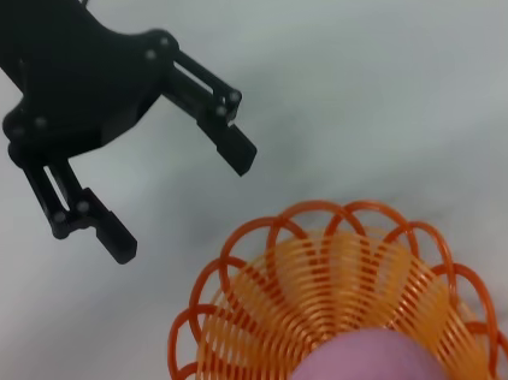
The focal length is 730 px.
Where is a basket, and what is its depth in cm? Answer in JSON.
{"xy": [331, 281], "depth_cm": 31.5}
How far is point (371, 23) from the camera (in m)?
0.474
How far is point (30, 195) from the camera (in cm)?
46.0
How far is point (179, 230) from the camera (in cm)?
39.3
